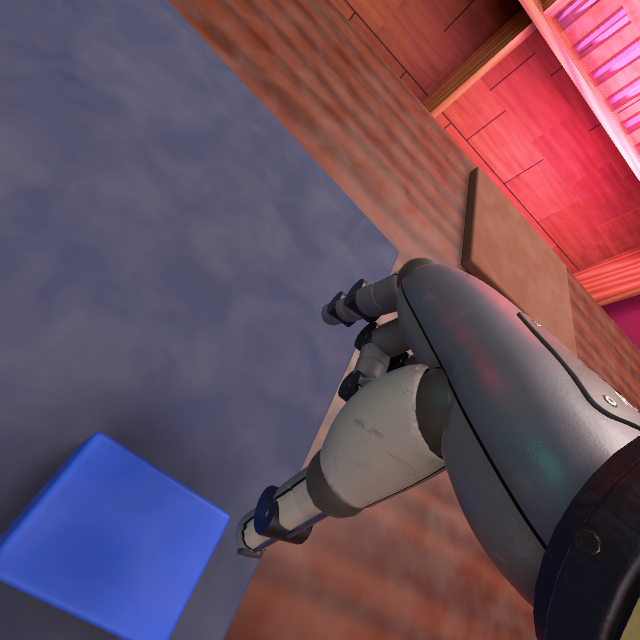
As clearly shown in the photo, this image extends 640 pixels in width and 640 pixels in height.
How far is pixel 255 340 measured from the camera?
0.992 feet

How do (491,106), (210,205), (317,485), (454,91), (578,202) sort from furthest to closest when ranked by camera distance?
(578,202)
(491,106)
(454,91)
(210,205)
(317,485)

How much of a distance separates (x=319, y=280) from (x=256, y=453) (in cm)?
16.7

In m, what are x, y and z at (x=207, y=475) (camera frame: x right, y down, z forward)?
(-0.072, 0.099, 0.247)

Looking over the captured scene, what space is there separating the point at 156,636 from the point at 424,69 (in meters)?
2.264

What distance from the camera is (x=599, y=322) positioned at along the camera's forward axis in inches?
36.56

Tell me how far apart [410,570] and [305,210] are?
0.352 meters

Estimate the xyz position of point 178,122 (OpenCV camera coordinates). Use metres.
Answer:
(-0.119, -0.167, 0.328)

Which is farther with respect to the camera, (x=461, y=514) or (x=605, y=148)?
(x=605, y=148)

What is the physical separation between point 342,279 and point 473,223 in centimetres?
36.0

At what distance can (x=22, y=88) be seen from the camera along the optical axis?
0.258 meters

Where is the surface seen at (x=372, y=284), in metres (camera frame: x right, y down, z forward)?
(0.022, -0.015, 0.164)

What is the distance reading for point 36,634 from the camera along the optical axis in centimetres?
17.9

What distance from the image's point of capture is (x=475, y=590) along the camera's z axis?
393mm

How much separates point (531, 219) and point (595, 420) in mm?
2657

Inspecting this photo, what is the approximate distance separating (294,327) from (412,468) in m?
0.238

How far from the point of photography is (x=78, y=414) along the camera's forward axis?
0.217 m

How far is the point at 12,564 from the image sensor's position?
146mm

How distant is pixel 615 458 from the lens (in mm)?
63

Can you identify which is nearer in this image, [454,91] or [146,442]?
[146,442]

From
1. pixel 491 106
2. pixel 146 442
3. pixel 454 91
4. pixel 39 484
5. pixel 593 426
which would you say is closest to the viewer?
pixel 593 426

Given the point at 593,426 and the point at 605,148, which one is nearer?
the point at 593,426

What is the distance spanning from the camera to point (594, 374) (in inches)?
3.55
